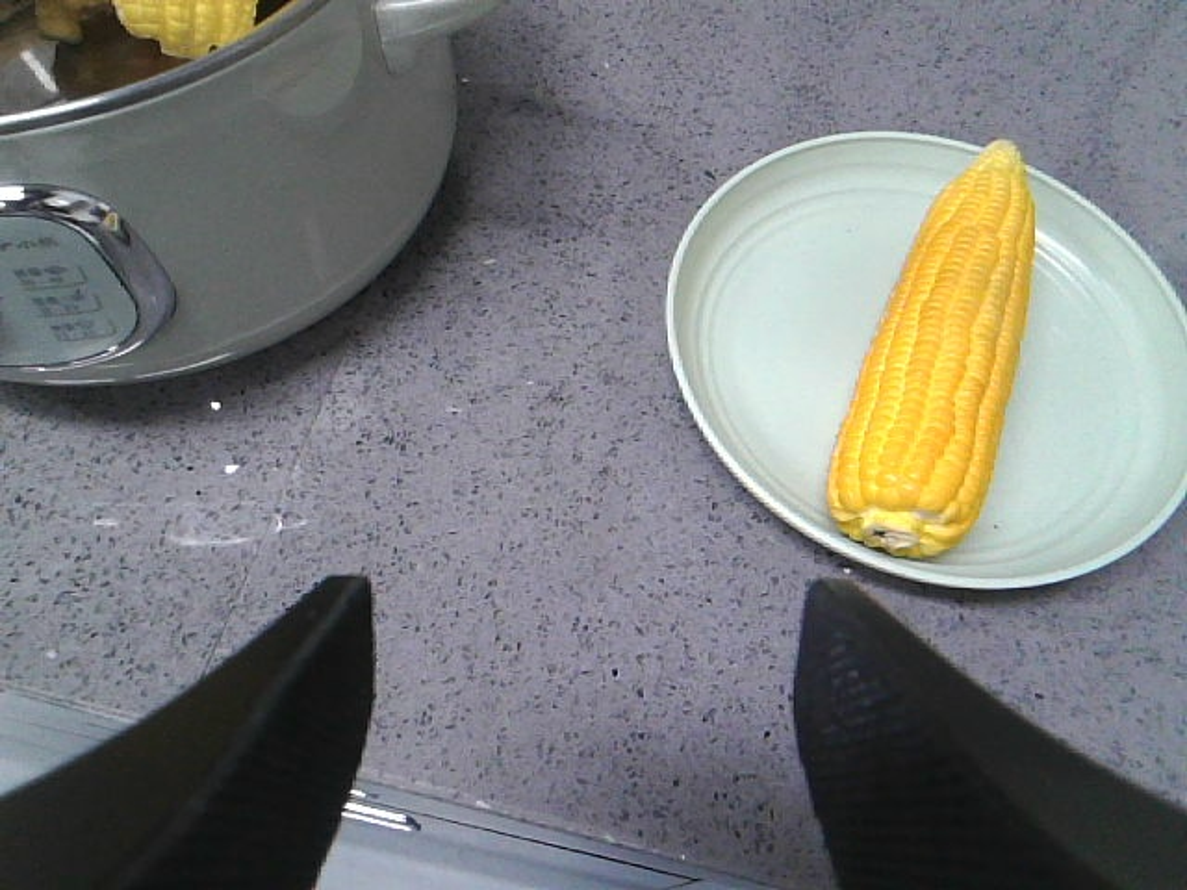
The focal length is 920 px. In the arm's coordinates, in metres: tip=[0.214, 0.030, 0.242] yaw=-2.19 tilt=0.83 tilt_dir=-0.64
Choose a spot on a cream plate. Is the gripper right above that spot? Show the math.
Cream plate: at (789, 260)
Where the gripper would land: (570, 774)
Error right in the picture: about 0.085 m
Error up in the picture: about 0.196 m
Picture right, in the arm's axes = (cos(yaw), sin(yaw)) = (cos(-2.19), sin(-2.19)) = (-0.580, -0.814)
Picture up, in the arm's axes = (-sin(yaw), cos(yaw)) = (0.814, -0.580)
Move = error right * picture right + error up * picture up = 0.085 * (-0.580, -0.814) + 0.196 * (0.814, -0.580) = (0.110, -0.183) m
New position = tip + move = (0.214, 0.030) + (0.110, -0.183) = (0.324, -0.153) m
Distance to move = sqrt(0.110^2 + (-0.183)^2) = 0.214 m
Lined up (within 0.02 m)? 0.214 >= 0.02, so no
